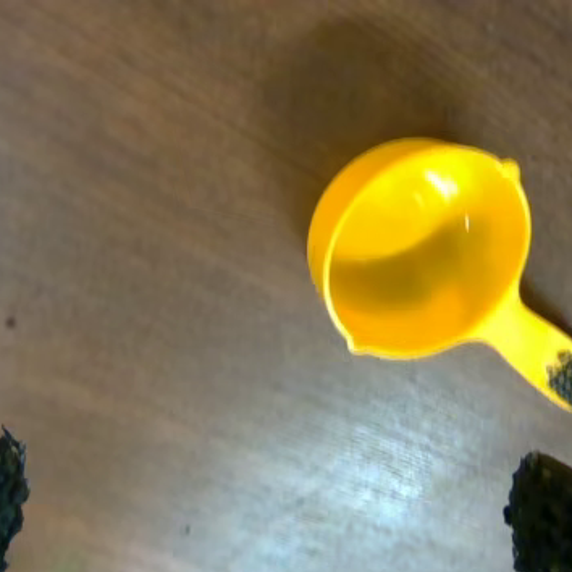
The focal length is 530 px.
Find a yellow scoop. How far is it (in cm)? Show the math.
Position in the image: (422, 218)
Opposite edges: (452, 344), (503, 160)
Size in pixels = sqrt((503 - 452)^2 + (344 - 160)^2) = 191 px
Real size ≈ 5.7 cm
Distance = focal length * real size / size in pixels = 530 * 5.7 / 191 = 15.8 cm
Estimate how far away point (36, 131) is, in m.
0.15
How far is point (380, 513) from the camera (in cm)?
22.3
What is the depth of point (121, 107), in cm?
15.5
